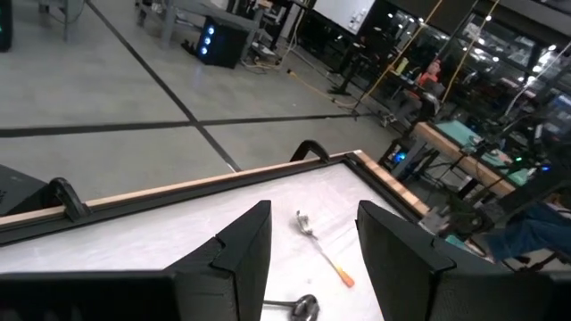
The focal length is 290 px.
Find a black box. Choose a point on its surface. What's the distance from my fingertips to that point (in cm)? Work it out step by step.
Where the fingertips would meet: at (315, 213), depth ≈ 11.0 cm
Black box: at (220, 44), depth ≈ 334.9 cm
Forward = object depth − fingertip depth = 334.9 − 11.0 = 323.9 cm
Right of the fingertips ≈ -79.7 cm
Down from the fingertips ≈ -140.5 cm
Total distance = √(forward² + right² + down²) = √(323.9² + (-79.7)² + (-140.5)²) = 361.9 cm
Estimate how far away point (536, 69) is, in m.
3.88
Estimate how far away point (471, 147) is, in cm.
203.8
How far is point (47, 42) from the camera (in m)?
2.28
